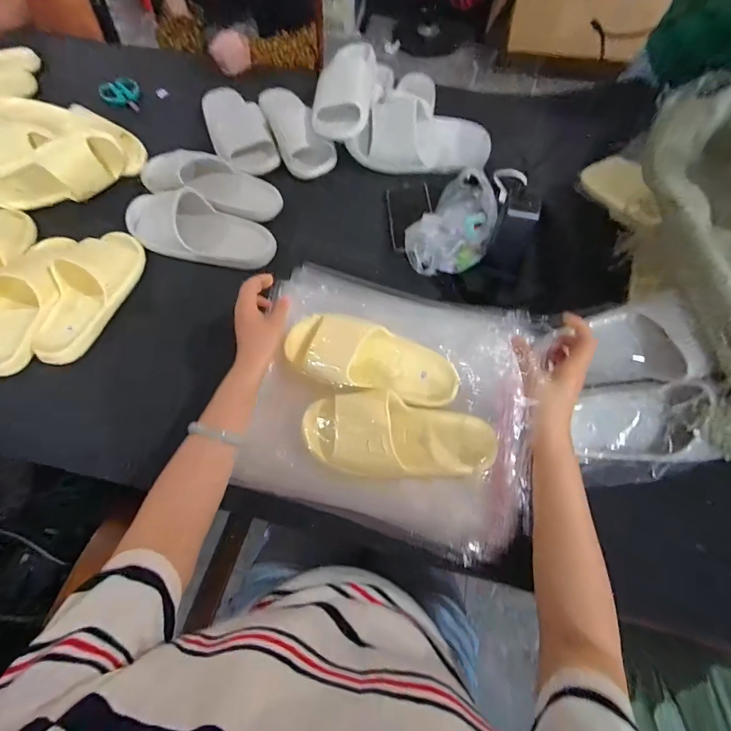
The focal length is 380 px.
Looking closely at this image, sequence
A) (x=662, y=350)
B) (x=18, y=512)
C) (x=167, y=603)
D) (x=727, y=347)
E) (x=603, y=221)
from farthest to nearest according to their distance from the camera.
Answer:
(x=18, y=512) → (x=603, y=221) → (x=662, y=350) → (x=727, y=347) → (x=167, y=603)

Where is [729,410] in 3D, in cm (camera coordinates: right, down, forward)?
(40.6, 5.0, 42.7)

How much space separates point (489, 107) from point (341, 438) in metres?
0.960

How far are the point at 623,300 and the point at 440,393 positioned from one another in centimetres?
31.2

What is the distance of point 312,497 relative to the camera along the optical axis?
50.4 cm

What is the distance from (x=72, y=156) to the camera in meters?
0.684

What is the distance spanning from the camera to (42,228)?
0.714m

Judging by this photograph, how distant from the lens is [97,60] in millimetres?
946

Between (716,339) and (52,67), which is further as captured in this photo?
(52,67)

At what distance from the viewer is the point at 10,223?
0.686m

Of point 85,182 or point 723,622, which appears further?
point 723,622

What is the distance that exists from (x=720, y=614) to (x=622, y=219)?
87.4 cm

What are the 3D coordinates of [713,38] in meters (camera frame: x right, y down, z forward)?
(0.610, -0.572, 0.670)

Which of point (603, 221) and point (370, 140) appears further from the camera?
point (370, 140)

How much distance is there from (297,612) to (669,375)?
505 mm

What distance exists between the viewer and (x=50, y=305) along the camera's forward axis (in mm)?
609

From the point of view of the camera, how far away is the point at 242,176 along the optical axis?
2.429 feet

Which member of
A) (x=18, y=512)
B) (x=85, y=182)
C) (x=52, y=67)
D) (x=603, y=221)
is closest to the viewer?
(x=603, y=221)

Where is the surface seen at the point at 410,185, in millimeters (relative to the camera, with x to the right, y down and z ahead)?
(86, -349, 742)

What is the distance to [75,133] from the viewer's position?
687mm

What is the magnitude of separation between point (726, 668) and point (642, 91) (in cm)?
120.9

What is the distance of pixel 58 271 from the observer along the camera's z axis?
1.978 ft

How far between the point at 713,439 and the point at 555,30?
229.0 centimetres
